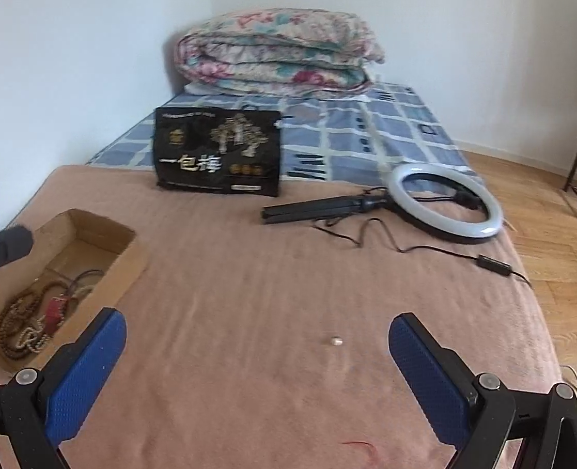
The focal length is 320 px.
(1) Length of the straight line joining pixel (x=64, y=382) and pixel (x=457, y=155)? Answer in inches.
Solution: 37.4
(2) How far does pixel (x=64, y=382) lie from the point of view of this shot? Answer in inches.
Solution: 2.4
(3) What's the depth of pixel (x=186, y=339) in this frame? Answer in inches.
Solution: 13.5
